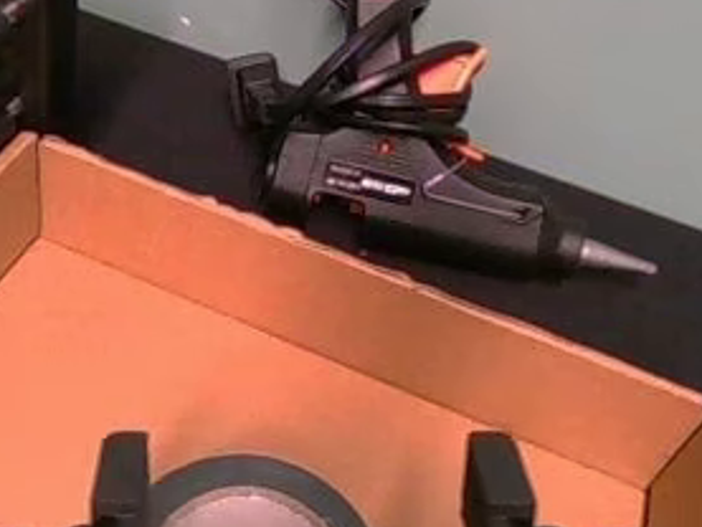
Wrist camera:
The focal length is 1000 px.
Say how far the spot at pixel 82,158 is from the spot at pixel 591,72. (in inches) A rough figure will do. Around 7 in.
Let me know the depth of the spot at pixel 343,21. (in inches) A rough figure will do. Somewhere near 14 in.
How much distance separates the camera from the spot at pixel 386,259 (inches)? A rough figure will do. Approximately 13 in.
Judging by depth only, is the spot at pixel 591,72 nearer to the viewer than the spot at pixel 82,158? nope
